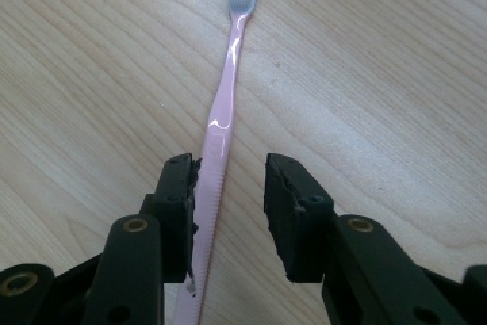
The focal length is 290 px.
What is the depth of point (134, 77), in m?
0.150
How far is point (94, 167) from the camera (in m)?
0.155
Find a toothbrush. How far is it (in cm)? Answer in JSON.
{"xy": [222, 115], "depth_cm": 14.2}
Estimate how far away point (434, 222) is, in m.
0.130
